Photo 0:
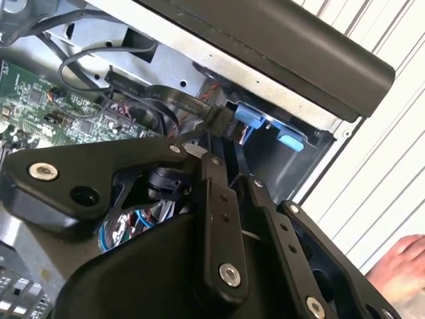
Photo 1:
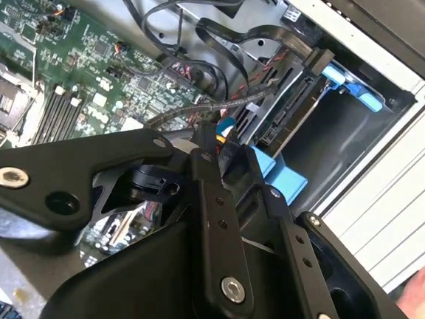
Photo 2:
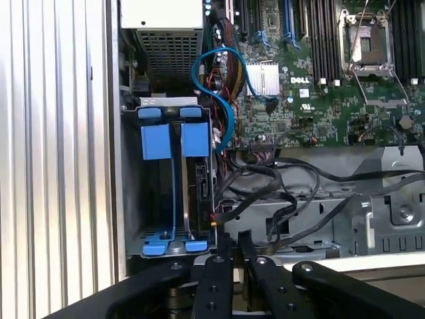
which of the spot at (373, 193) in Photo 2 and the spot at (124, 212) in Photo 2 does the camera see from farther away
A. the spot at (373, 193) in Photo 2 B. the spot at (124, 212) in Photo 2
A
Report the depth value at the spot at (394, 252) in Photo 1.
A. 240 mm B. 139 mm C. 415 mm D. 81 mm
C
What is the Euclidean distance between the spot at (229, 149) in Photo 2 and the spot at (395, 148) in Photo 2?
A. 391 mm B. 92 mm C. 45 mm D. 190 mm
D
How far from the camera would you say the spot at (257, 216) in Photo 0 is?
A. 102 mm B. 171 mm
A
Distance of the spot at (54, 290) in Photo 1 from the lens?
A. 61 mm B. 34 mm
A
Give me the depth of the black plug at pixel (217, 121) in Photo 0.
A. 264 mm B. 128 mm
B
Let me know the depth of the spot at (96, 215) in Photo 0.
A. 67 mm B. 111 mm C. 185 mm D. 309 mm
A
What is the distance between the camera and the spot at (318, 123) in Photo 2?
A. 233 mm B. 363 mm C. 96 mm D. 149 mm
B
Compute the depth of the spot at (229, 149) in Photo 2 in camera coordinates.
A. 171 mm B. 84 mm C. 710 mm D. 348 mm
D
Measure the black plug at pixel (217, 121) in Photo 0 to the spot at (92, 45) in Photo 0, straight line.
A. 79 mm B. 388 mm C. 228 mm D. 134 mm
D
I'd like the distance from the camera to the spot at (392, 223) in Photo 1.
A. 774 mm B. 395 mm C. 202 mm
B
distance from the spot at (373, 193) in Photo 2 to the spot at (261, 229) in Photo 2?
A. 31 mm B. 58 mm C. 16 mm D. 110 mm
D
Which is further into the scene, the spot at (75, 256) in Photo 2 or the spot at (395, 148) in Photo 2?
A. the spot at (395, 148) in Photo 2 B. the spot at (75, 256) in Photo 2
B
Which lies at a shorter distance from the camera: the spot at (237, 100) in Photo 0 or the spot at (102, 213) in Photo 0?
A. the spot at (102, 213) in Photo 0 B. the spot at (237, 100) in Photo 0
A
